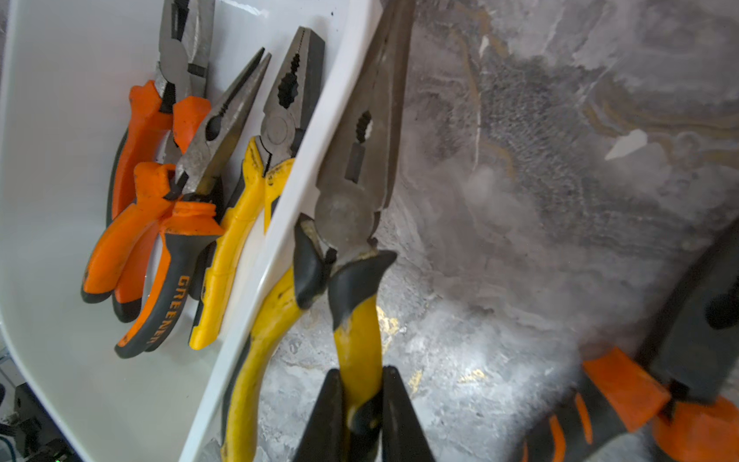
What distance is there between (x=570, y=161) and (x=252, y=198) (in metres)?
0.14

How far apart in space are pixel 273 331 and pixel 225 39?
0.16 m

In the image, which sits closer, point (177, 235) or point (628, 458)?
point (628, 458)

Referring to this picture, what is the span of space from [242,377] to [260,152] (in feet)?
0.31

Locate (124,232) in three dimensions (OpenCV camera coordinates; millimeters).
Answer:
(-137, 0, 161)

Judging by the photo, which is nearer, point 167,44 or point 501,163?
point 501,163

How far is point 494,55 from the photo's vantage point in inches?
4.51

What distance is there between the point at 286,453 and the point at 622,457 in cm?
16.8

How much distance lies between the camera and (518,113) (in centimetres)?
11.4

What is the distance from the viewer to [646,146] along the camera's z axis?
10.2 cm

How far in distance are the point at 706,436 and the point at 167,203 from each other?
0.24 meters

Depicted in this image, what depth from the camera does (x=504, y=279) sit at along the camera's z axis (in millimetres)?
124

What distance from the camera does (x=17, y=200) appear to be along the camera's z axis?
0.512ft

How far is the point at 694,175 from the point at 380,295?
0.12 metres

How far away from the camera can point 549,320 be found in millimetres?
120

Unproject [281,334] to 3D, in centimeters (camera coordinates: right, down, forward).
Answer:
(-2.6, 2.9, 8.8)

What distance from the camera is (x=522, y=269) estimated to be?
0.396ft

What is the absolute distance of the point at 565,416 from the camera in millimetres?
114

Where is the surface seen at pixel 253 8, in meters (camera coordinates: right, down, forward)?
(-0.062, -0.112, 0.152)

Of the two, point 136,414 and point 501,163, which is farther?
point 136,414

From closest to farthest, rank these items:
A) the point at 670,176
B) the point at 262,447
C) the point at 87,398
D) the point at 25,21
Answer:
1. the point at 670,176
2. the point at 25,21
3. the point at 87,398
4. the point at 262,447

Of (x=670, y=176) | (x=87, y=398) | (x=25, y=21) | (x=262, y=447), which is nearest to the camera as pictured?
(x=670, y=176)

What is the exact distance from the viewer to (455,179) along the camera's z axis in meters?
0.13
